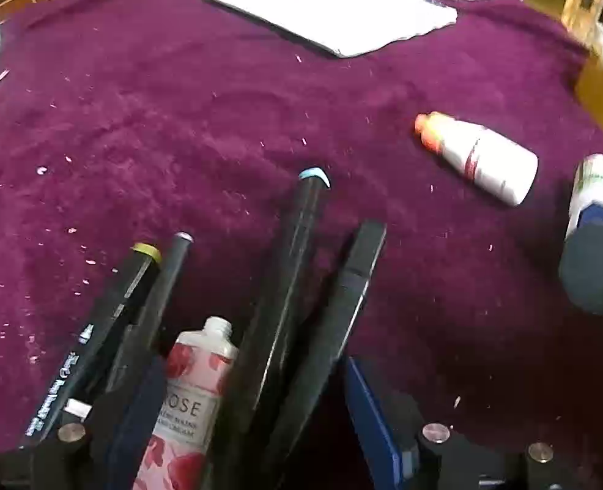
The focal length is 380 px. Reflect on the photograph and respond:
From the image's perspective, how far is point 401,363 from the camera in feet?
0.445

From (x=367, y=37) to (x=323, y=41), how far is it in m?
0.043

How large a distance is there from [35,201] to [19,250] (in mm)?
34

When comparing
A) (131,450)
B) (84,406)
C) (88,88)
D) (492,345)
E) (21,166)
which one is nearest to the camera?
(131,450)

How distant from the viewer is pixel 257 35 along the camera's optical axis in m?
0.269

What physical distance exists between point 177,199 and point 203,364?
3.62 inches

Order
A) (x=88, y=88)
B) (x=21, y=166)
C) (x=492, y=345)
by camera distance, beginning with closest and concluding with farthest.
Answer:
1. (x=492, y=345)
2. (x=21, y=166)
3. (x=88, y=88)

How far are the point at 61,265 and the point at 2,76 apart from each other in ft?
0.950

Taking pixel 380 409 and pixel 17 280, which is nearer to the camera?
pixel 380 409

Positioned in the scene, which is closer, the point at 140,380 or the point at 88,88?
the point at 140,380

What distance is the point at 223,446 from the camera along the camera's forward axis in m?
0.098

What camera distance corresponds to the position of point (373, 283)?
15.4 centimetres

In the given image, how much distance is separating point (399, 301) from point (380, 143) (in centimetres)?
9.3

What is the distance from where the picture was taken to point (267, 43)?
0.857 ft

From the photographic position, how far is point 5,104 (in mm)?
238

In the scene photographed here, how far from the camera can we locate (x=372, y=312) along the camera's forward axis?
147mm

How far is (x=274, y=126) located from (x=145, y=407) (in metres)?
0.164

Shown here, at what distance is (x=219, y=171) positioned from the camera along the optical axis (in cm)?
18.5

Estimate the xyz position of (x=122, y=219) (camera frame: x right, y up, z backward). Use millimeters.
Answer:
(-88, 13, -170)

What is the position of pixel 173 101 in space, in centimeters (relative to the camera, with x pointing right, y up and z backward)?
(-8.0, 9.4, -22.1)

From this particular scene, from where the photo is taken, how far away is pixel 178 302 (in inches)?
5.80

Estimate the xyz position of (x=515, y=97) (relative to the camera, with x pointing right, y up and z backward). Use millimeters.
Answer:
(164, 111, -236)

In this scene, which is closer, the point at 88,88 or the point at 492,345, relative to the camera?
the point at 492,345
